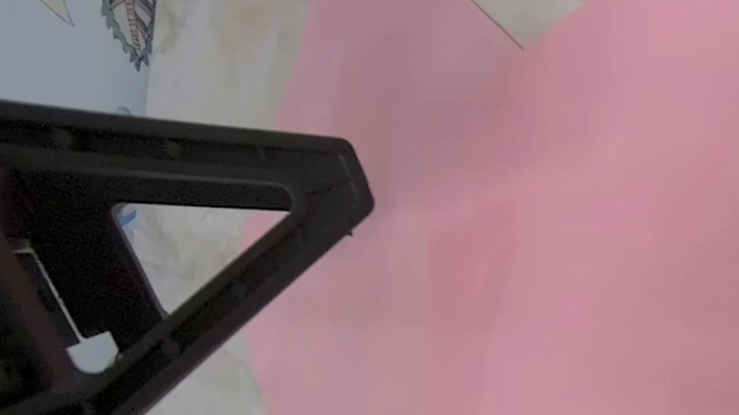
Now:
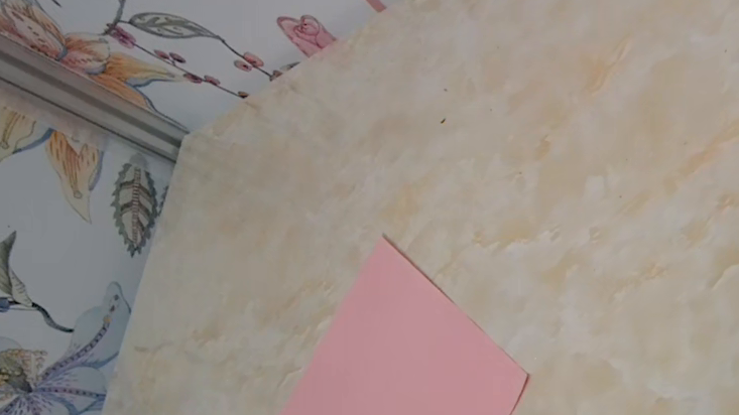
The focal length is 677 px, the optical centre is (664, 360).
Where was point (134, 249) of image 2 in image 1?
[138, 59]
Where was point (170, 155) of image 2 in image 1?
out of view
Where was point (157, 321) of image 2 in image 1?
hidden
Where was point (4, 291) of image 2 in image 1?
out of view
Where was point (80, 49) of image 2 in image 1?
out of view
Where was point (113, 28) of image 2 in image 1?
out of view
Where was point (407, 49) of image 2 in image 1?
out of view
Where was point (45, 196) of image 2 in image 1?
out of view
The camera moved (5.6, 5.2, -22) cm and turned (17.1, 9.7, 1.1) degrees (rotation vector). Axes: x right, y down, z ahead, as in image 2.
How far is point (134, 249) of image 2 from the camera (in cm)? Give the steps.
Match in image 1: (138, 59)
Lens distortion: small, but non-square pixels can throw off triangulation
Depth ≈ 71.7 cm
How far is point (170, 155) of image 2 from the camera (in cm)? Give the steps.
Match in image 1: out of view, so can't triangulate
Depth ≈ 73.3 cm
